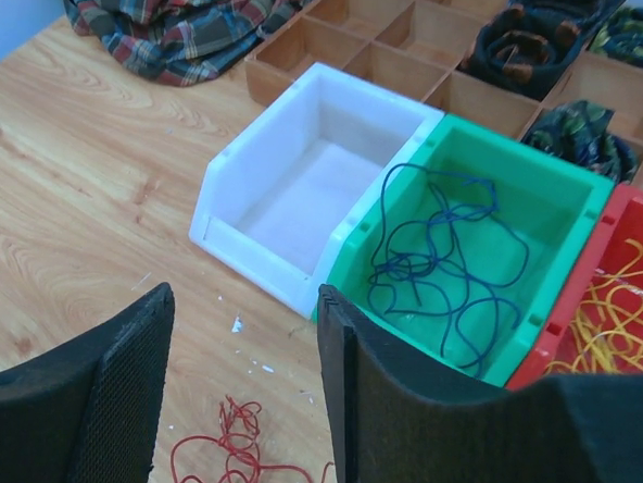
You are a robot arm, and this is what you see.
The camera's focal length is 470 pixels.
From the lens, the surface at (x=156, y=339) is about 115mm away.
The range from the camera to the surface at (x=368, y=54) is 474mm.
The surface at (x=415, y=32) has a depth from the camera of 525mm.
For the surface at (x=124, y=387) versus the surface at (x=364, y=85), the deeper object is the surface at (x=364, y=85).
